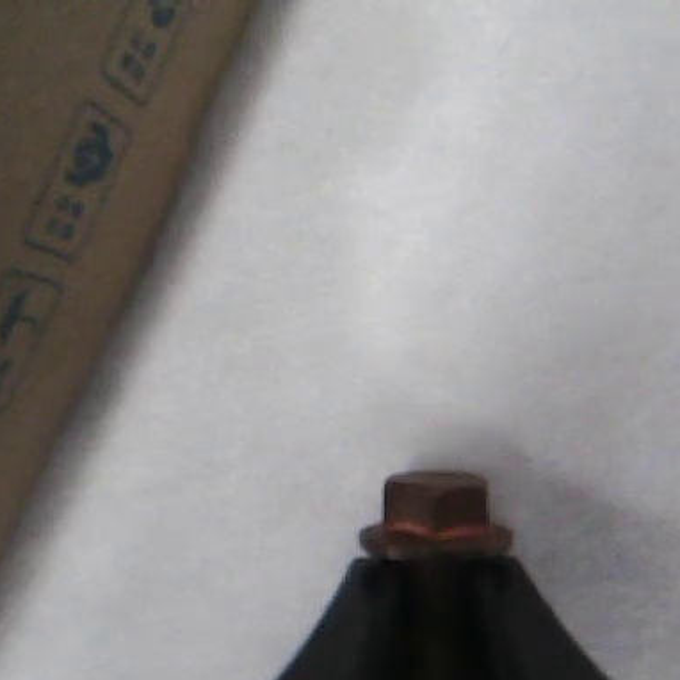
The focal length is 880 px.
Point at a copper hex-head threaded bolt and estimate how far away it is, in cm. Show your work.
Pixel: (437, 511)
Opposite edges: (437, 472), (437, 554)
Apparent span = 554 − 472 = 82 px
Actual span ≈ 1.1 cm
Distance from the camera = focal length × actual span ÷ apparent span = 880 × 1.1 ÷ 82 = 11.8 cm
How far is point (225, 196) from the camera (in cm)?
12.4
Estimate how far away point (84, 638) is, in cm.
12.5
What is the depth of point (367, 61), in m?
0.121
